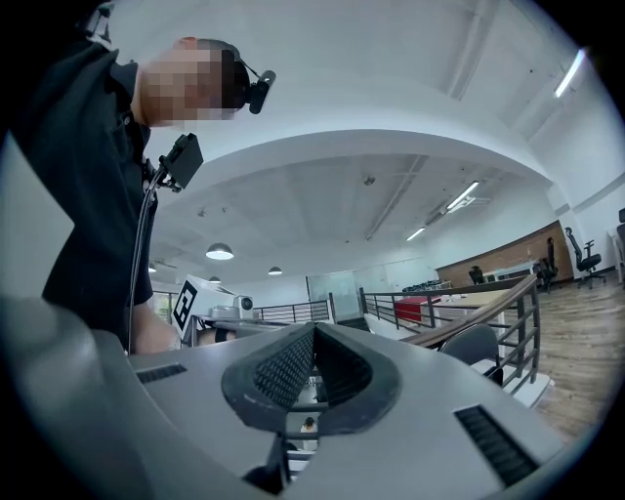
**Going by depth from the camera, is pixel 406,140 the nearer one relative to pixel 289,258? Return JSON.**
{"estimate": true}

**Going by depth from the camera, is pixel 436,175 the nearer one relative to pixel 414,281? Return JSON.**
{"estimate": true}

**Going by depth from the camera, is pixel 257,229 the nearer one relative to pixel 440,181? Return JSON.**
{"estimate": false}

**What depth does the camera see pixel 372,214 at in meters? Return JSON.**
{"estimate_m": 4.53}

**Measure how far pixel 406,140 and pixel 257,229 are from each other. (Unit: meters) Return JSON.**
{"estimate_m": 4.58}

